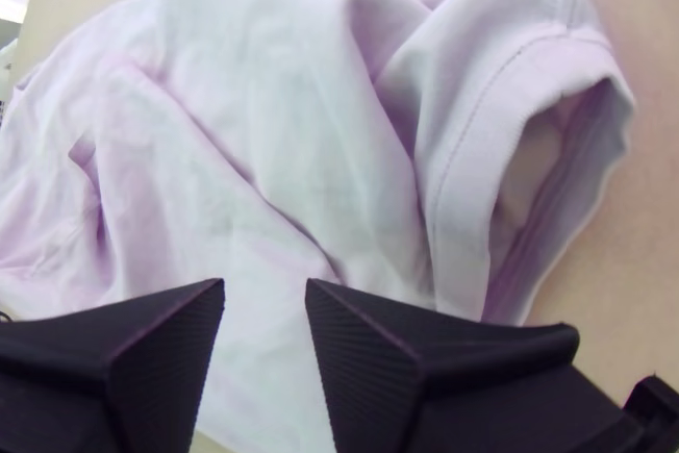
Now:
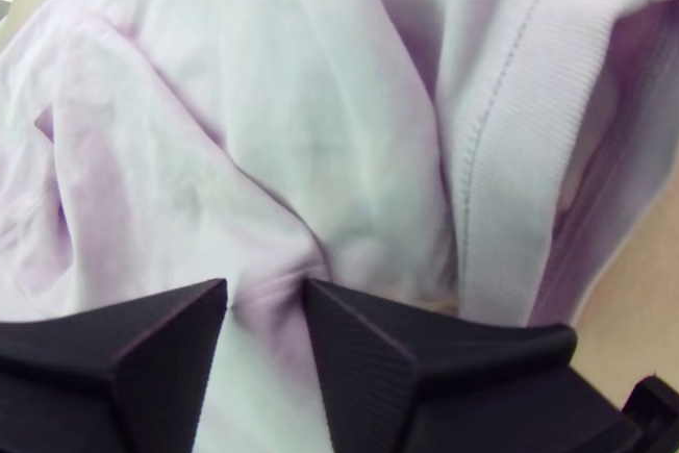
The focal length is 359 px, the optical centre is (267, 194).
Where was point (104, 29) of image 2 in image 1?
[139, 77]
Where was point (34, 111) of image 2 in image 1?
[65, 142]
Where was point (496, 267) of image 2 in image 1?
[456, 274]
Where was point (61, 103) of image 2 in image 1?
[104, 142]
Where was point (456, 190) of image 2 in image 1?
[427, 222]
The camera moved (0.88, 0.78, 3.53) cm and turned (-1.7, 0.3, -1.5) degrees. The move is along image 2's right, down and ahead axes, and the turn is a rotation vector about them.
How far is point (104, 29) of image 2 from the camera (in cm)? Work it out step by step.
Same point in image 1: (139, 77)
Lens distortion: too large to triangulate
Depth: about 15.7 cm
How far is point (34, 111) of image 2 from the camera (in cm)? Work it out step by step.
Same point in image 1: (65, 142)
Lens distortion: too large to triangulate
Depth: about 21.7 cm
